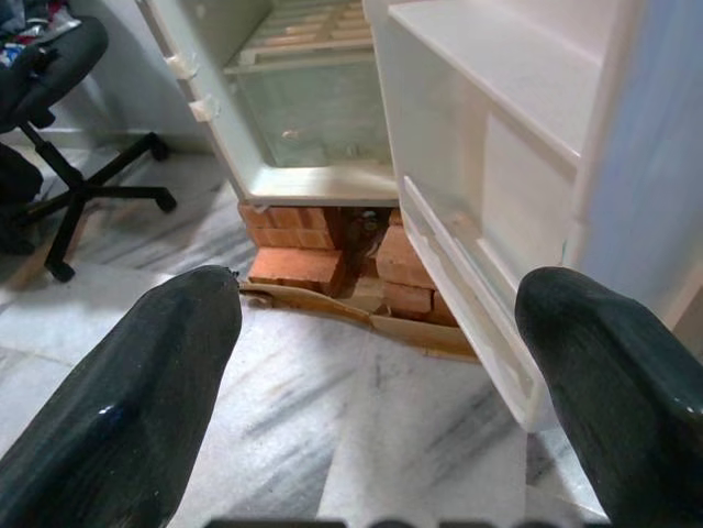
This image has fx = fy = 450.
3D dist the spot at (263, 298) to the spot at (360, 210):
32cm.
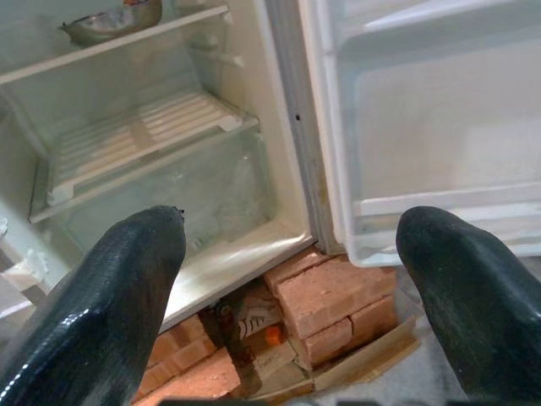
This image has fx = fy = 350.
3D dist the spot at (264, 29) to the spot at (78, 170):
37cm.
